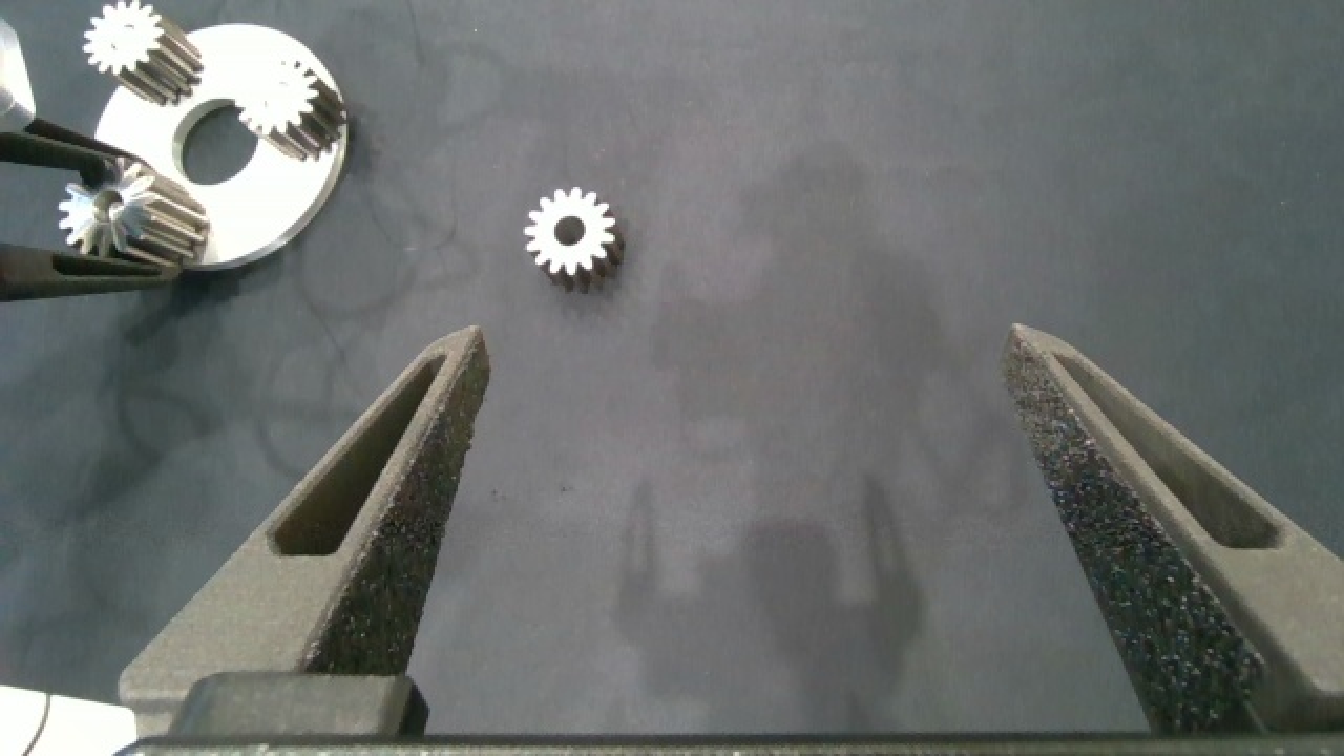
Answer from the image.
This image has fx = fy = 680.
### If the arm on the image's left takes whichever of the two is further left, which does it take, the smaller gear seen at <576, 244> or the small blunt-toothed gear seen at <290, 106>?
The small blunt-toothed gear

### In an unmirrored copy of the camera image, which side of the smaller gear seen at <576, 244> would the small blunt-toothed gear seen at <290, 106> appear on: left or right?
Left

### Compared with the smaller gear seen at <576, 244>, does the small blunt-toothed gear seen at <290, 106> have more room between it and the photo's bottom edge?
Yes

